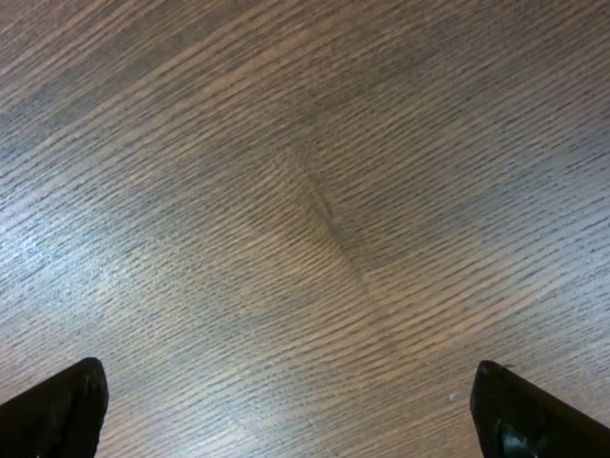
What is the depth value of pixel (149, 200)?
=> I'd estimate 149 mm.
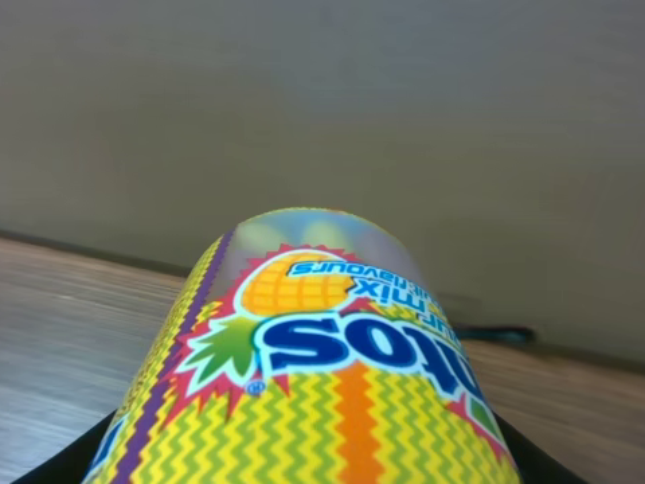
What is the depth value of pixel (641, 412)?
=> I'd estimate 256 mm.
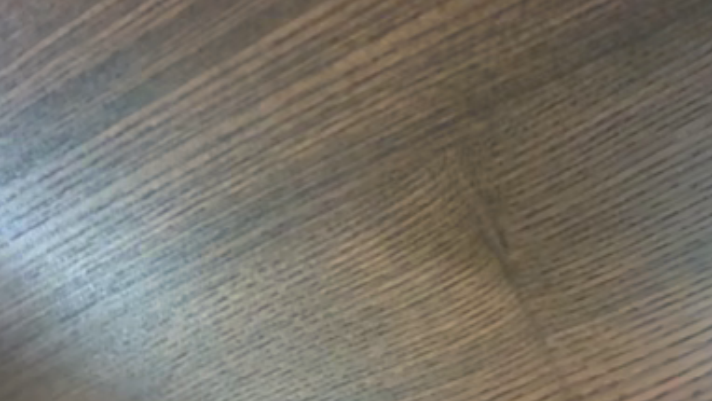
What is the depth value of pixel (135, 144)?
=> I'd estimate 156 mm.
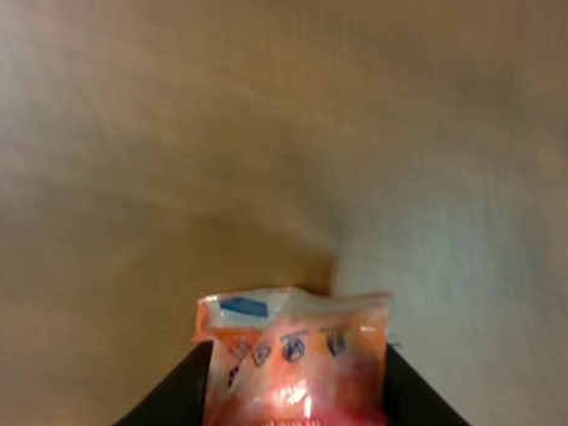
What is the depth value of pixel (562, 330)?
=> I'd estimate 134 mm.
